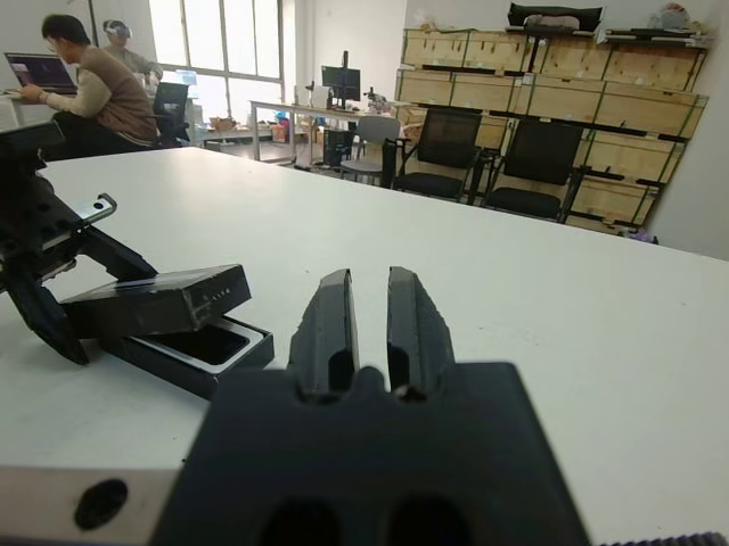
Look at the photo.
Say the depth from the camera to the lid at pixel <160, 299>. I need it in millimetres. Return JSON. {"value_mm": 192}
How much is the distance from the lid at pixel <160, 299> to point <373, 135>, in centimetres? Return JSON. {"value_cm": 264.7}
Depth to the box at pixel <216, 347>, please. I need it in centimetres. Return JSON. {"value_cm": 21.0}
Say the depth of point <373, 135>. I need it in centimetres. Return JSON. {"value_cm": 255.6}
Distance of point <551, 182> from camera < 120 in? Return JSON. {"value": true}
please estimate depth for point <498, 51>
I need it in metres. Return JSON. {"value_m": 2.537}
